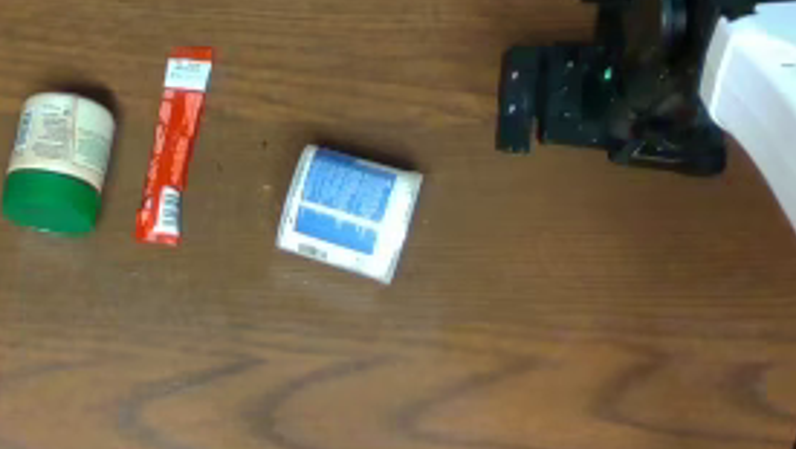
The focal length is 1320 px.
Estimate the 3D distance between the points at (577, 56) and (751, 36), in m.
0.215
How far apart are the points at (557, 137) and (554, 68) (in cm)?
4.3
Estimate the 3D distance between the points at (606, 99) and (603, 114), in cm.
1.3
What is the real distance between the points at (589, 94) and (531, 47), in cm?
5.3
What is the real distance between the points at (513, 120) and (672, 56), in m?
0.169
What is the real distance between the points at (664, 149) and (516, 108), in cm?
9.0
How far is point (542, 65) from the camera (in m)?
0.819
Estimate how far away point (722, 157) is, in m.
0.817
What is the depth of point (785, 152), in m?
0.563
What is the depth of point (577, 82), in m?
0.797
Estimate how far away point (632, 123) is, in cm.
75.7
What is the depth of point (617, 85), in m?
0.751
